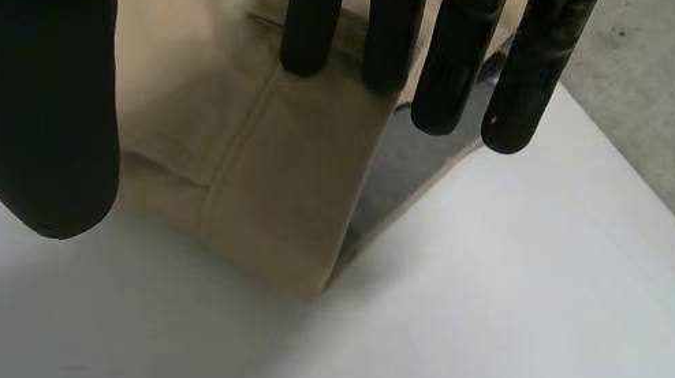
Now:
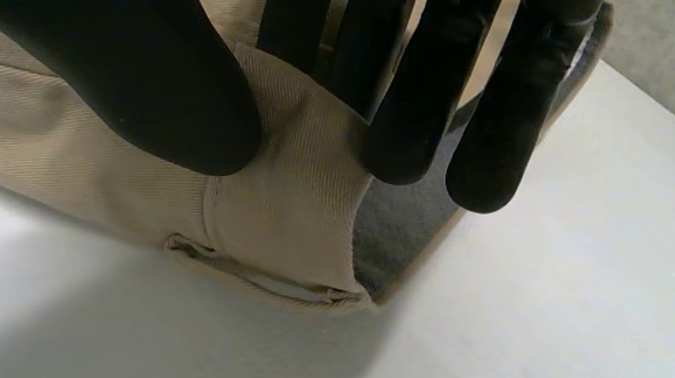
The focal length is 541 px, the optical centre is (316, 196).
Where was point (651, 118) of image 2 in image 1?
[619, 178]
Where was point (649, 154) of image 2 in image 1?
[604, 208]
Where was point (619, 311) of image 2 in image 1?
[511, 332]
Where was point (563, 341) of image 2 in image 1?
[438, 341]
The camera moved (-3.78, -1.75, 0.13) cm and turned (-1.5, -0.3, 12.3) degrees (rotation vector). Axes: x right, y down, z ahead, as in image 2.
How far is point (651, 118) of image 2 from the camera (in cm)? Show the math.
Match in image 1: (619, 178)
Lens distortion: small
Without the rotation = (619, 178) rotated by (1.5, 0.3, -12.3) degrees = (611, 99)
Parallax in x = 611 − 651 = -40 px
Pixels from centre = 611 − 316 = 295 px
Depth = (focal length × move right − pixels from centre × move ahead) / parallax = (541 × (-3.78) − 295 × 0.13) / (-40) = (-2044.98 − 38.35) / (-40) = -2083.33 / (-40) = 52.1 cm
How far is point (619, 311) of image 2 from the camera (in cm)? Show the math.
Match in image 1: (511, 332)
Lens distortion: small
Without the rotation = (511, 332) rotated by (1.5, 0.3, -12.3) degrees = (536, 273)
Parallax in x = 536 − 619 = -83 px
Pixels from centre = 536 − 316 = 220 px
Depth = (focal length × move right − pixels from centre × move ahead) / parallax = (541 × (-3.78) − 220 × 0.13) / (-83) = (-2044.98 − 28.6) / (-83) = -2073.58 / (-83) = 25.0 cm
